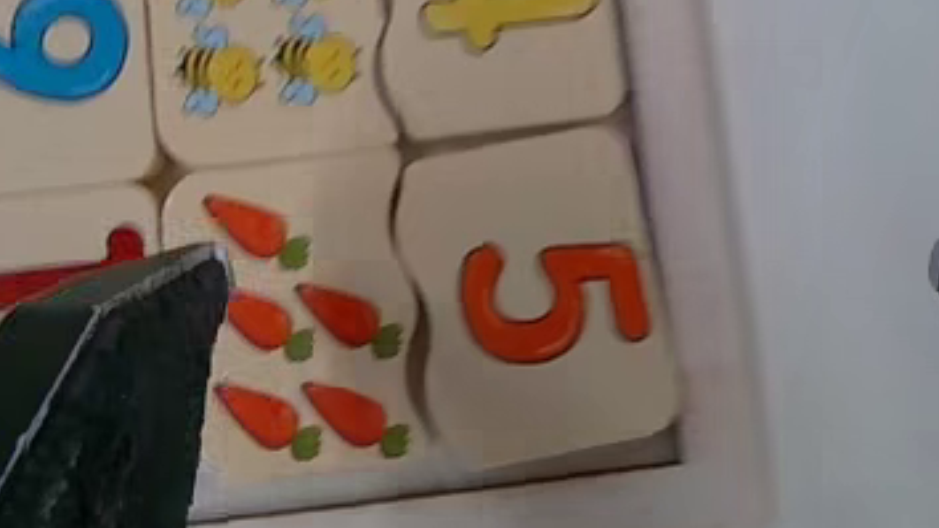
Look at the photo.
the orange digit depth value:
12 cm
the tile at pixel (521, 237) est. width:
3 cm
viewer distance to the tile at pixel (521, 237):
12 cm
